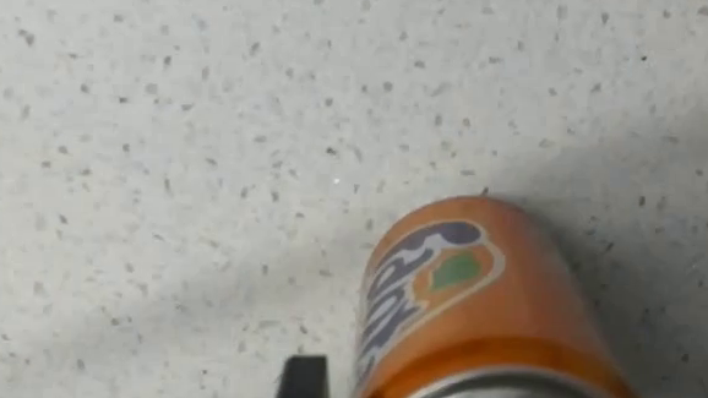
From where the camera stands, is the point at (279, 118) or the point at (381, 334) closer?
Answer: point at (381, 334)
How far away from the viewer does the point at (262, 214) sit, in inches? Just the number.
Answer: 9.5
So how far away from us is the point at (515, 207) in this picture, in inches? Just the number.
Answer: 9.1
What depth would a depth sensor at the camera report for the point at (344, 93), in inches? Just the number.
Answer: 9.1
